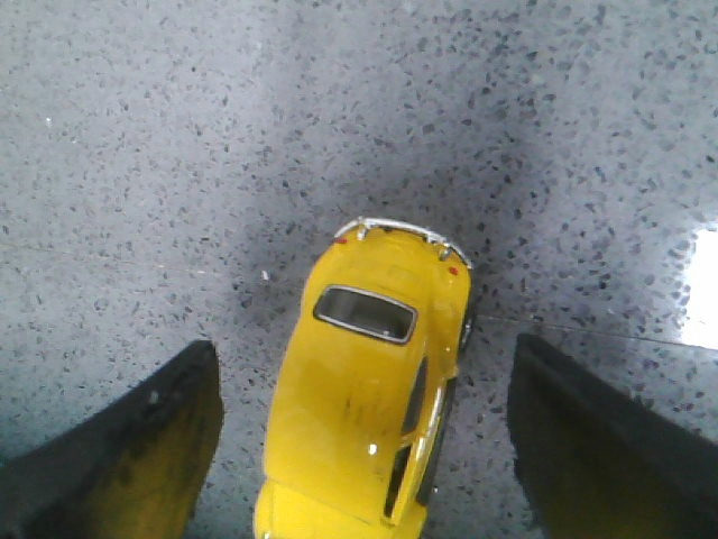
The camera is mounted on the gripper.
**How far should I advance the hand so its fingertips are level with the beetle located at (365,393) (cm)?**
0.9

